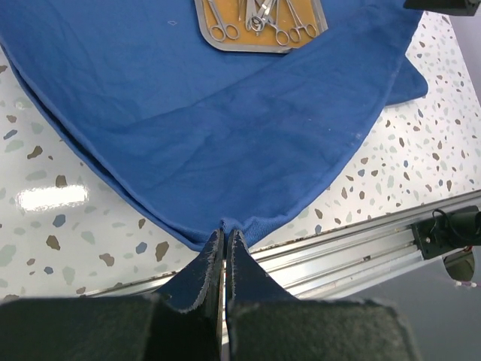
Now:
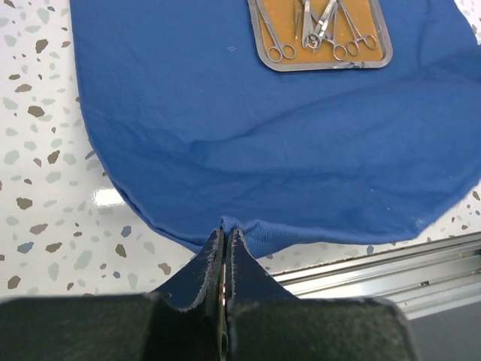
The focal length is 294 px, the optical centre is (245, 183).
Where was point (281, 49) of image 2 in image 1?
[224, 29]
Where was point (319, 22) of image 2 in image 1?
[262, 6]
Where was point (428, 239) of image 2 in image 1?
[369, 217]
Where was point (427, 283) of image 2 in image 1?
[368, 257]
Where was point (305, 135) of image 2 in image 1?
[251, 116]
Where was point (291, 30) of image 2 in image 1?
[234, 11]
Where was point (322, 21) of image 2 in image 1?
[265, 5]
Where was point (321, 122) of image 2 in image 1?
[266, 103]
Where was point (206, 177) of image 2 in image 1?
[147, 157]
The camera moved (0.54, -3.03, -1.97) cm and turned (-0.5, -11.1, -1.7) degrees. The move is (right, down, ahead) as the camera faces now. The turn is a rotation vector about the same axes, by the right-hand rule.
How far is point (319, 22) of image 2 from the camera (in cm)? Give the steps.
In image 1: (262, 6)
Lens distortion: small
Without the rotation = (262, 6) rotated by (0.5, 11.1, 1.7) degrees = (326, -2)
Shift in y = -2 - 22 = -24 px
Pixels from centre = -2 - 183 = -185 px
Depth = (focal length · move down - pixels from centre · move ahead) / shift = (294 · (-3.03) - (-185) · (-1.97)) / (-24) = (-890.82 - 364.45) / (-24) = -1255.27 / (-24) = 52.3 cm
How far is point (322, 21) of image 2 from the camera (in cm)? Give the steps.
In image 1: (265, 5)
Lens distortion: small
Without the rotation = (265, 5) rotated by (0.5, 11.1, 1.7) degrees = (330, -3)
Shift in y = -3 - 21 = -24 px
Pixels from centre = -3 - 183 = -186 px
Depth = (focal length · move down - pixels from centre · move ahead) / shift = (294 · (-3.03) - (-186) · (-1.97)) / (-24) = (-890.82 - 366.42) / (-24) = -1257.24 / (-24) = 52.4 cm
